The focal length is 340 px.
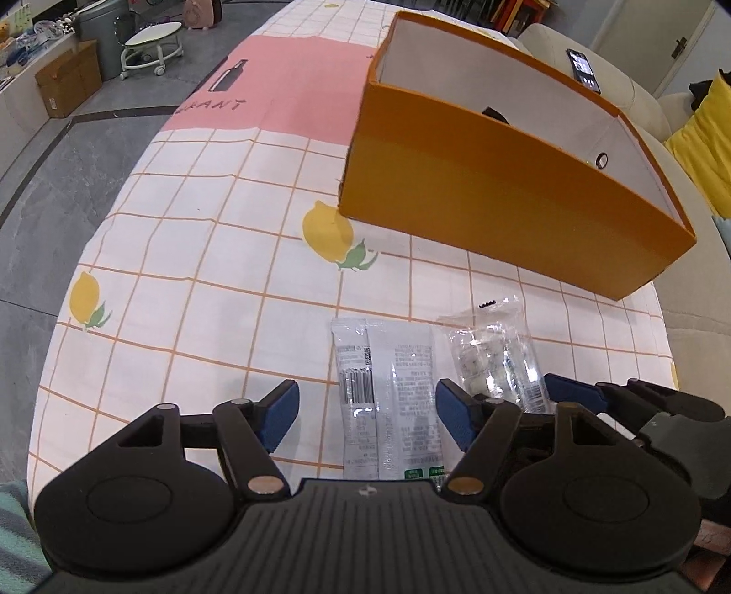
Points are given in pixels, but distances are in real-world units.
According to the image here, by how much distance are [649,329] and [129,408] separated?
46.8cm

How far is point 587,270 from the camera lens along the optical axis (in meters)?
0.252

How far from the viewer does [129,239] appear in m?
0.208

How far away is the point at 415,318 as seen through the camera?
22.7 cm

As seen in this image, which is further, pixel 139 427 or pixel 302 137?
pixel 302 137

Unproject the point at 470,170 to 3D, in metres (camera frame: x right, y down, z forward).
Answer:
(0.064, -0.083, 0.192)

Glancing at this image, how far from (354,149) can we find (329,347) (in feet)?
0.403

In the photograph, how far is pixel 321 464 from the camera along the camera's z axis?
17.4 cm

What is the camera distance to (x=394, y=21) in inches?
9.10

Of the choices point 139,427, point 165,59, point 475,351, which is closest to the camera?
point 139,427

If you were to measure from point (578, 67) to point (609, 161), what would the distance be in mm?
659

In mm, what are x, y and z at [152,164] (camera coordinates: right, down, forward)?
(-194, -127, 245)

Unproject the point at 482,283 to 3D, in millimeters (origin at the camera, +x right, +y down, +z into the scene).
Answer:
(88, -16, 252)

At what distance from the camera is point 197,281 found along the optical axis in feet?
0.673

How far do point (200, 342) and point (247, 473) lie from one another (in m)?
0.148

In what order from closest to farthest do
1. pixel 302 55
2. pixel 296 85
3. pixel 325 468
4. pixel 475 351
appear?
pixel 325 468 < pixel 475 351 < pixel 296 85 < pixel 302 55

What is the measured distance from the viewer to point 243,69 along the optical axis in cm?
34.0

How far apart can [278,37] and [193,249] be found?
1.413 feet

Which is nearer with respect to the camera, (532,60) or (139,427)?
(139,427)

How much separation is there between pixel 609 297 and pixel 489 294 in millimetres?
152

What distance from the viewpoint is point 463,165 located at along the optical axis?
0.622 ft

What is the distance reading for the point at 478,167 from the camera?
0.619ft

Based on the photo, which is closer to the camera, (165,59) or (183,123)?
(183,123)
